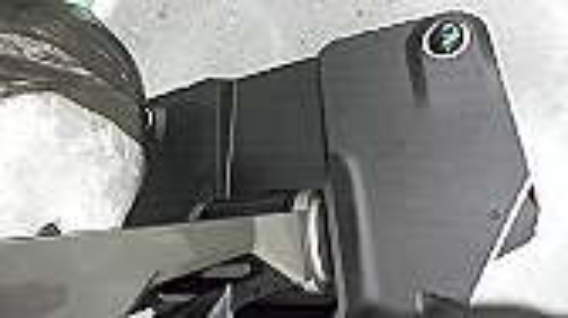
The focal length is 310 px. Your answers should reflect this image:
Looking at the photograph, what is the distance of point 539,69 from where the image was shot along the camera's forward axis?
56.0 cm

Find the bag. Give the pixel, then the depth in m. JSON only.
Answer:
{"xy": [69, 143], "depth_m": 0.276}

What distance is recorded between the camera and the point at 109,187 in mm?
295

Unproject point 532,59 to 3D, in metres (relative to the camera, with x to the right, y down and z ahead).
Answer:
(0.462, -0.185, 0.567)

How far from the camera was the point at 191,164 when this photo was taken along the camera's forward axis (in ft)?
1.80

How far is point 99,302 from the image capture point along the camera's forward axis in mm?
149

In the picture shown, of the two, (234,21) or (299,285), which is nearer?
(299,285)

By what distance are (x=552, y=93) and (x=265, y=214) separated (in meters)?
0.57

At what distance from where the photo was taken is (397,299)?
1.199ft

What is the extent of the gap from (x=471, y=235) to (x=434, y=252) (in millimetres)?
46

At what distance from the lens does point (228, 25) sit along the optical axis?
0.82 metres

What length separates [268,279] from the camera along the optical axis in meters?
0.28

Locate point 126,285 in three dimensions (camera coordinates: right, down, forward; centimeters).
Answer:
(-8.3, 6.8, 16.2)

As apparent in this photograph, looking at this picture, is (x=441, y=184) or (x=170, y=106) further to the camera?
(x=170, y=106)

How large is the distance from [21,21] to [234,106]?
1.059ft

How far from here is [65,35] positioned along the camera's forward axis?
0.29 metres

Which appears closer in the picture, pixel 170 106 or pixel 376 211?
pixel 376 211

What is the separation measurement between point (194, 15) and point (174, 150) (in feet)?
1.60
